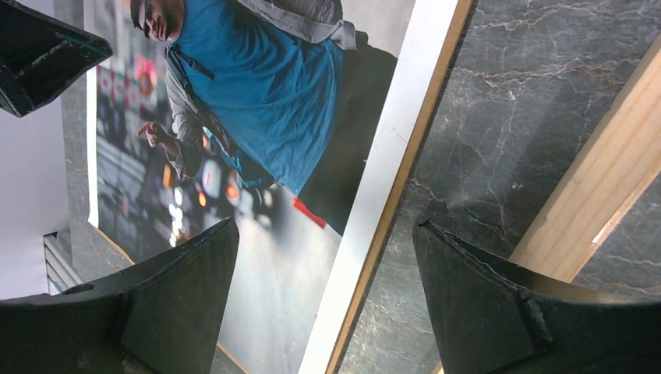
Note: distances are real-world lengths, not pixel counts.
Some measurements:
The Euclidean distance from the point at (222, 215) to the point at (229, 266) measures 101 mm.
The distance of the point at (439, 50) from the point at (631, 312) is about 113 mm.
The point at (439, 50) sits 132 mm from the camera.
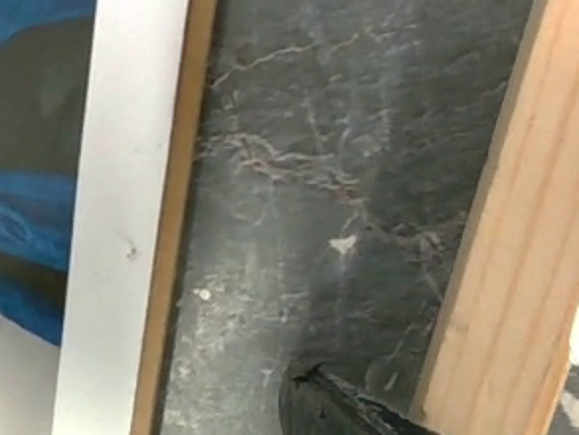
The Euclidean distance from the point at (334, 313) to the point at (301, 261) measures 11 mm.
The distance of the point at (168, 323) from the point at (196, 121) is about 38 mm.
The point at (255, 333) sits 157 mm from the camera.
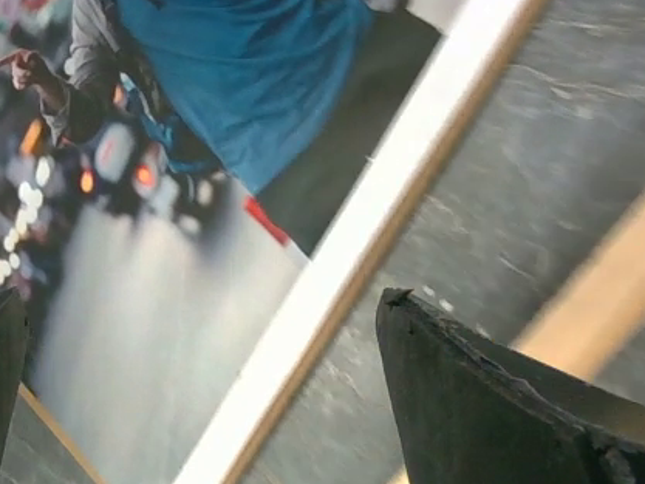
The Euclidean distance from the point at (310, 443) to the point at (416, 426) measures 136 mm.
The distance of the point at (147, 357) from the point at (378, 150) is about 133 mm.
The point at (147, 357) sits 282 mm from the camera.
